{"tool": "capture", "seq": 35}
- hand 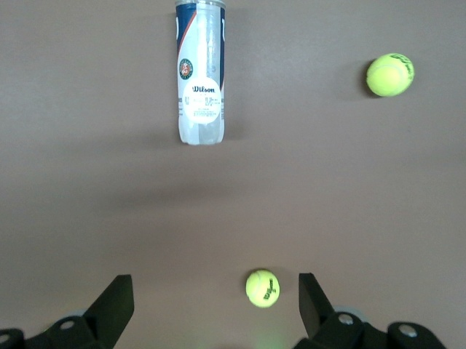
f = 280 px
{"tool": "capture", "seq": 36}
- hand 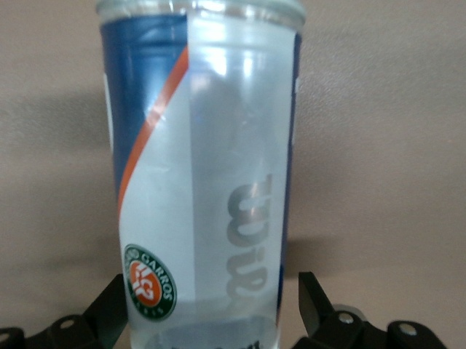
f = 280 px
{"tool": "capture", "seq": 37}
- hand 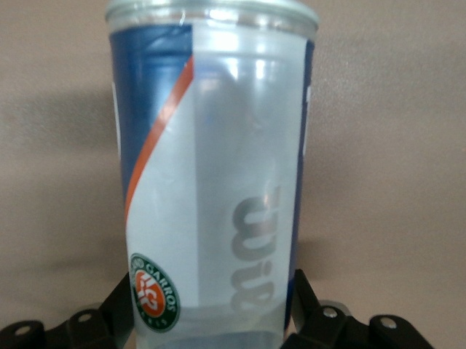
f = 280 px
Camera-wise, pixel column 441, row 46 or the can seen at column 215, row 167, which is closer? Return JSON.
{"result": "can seen at column 215, row 167"}
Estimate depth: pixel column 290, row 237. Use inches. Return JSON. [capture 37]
{"result_in": 4.8}
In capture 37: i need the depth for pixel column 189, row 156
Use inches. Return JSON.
{"result_in": 3.6}
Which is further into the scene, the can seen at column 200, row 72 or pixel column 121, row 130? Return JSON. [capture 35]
{"result": "pixel column 121, row 130"}
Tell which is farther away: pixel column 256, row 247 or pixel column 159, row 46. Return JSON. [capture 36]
{"result": "pixel column 256, row 247"}
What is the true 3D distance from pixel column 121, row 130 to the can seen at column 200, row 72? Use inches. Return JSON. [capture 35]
{"result_in": 7.5}
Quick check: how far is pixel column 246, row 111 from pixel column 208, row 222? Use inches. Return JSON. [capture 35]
{"result_in": 9.1}
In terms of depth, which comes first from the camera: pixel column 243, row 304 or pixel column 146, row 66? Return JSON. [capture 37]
{"result": "pixel column 146, row 66"}
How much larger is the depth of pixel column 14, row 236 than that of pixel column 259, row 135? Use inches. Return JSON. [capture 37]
{"result_in": 2.8}
